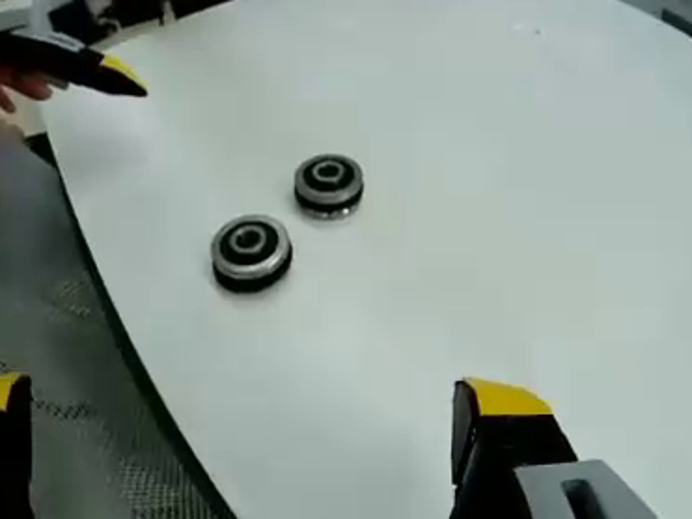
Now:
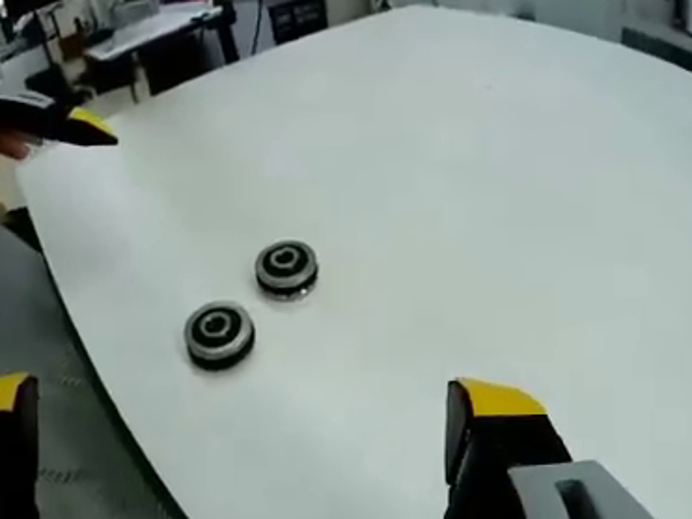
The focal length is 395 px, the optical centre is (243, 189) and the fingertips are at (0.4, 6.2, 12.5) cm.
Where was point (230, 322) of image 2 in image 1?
[265, 237]
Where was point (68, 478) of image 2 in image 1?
[68, 414]
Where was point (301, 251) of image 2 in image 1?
[346, 165]
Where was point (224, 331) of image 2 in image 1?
[258, 247]
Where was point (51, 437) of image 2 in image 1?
[51, 367]
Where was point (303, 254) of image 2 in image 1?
[348, 170]
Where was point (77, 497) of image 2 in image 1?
[78, 437]
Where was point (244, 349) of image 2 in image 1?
[279, 269]
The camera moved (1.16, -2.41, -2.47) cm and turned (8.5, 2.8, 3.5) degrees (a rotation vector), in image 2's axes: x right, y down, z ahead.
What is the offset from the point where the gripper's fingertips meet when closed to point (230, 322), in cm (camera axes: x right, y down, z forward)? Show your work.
Same point in image 1: (265, 237)
Lens distortion: too large to triangulate
Estimated depth ≈ 23.3 cm
Right of the camera ≈ -0.8 cm
Down from the camera ≈ 8.1 cm
From the fingertips = (right, down, depth) - fingertips = (-0.8, 8.1, 23.3) - (0.4, 6.2, 12.5) = (-1.2, 1.9, 10.8) cm
If I closed now, would that point be between the fingertips? no
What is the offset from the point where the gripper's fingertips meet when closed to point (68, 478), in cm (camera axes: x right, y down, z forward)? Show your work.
Same point in image 1: (68, 414)
Lens distortion: too large to triangulate
Estimated depth ≈ 15.4 cm
Right of the camera ≈ -9.4 cm
Down from the camera ≈ 15.5 cm
From the fingertips = (right, down, depth) - fingertips = (-9.4, 15.5, 15.4) - (0.4, 6.2, 12.5) = (-9.8, 9.3, 2.9) cm
If I closed now, would that point be between the fingertips? no
